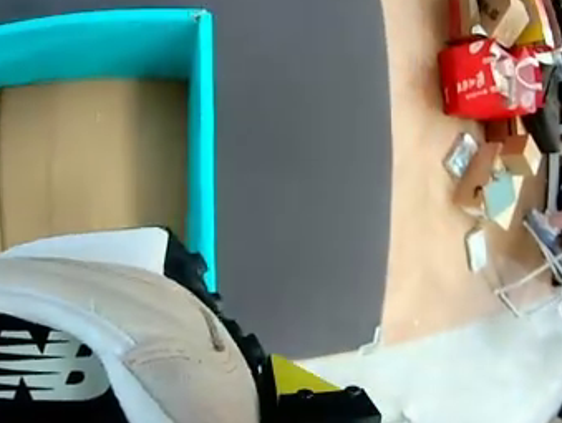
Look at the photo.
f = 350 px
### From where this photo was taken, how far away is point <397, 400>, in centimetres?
Approximately 145.8 cm

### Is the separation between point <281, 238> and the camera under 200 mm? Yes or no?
No

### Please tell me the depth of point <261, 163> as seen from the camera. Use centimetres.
Approximately 36.9 cm

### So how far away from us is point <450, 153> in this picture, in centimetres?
Approximately 137.5 cm

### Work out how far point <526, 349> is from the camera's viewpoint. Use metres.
Approximately 1.800 m

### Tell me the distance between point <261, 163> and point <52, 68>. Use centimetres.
Approximately 23.4 cm

